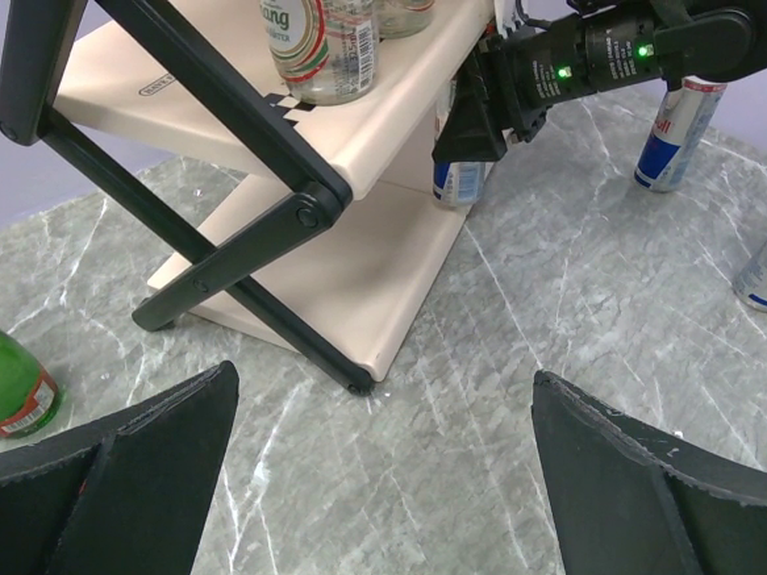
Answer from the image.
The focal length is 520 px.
Which direction, right or left as seen by the camera, moves the green bottle seen at (20, 394) horizontally farther from the slim can seen at (459, 180)? Format: JSON
=> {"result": "left"}
Would moving the green bottle seen at (20, 394) a bit to the right, as the camera sees it, bring it sideways closer to the slim can seen at (459, 180)? Format: JSON
=> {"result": "yes"}
